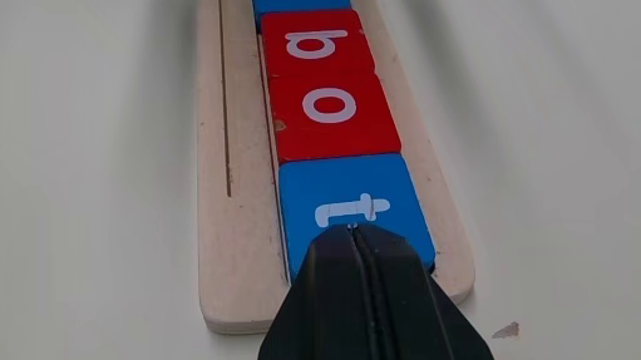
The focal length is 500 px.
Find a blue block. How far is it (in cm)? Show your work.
Pixel: (366, 185)
Edge pixels: (284, 220), (420, 210)
Size in pixels = sqrt((420 - 284)^2 + (220 - 210)^2) = 136 px
Real size: about 3.1 cm
Depth = focal length * real size / size in pixels = 500 * 3.1 / 136 = 11.4 cm
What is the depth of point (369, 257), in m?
0.074
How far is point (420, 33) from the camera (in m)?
0.180
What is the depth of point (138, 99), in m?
0.158
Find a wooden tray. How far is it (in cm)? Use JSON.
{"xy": [243, 285], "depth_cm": 11.2}
